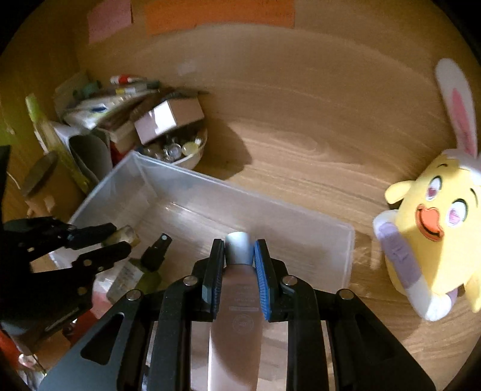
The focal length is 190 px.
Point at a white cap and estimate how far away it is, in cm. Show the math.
Pixel: (239, 249)
Opposite edges: (239, 231), (239, 264)
Size in the image = 264 - 231 = 33 px
Physical size ≈ 2.1 cm
Depth = focal length * physical size / size in the image = 190 * 2.1 / 33 = 12.1 cm
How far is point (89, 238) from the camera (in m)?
0.13
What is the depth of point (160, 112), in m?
0.19
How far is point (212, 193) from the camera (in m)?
0.19
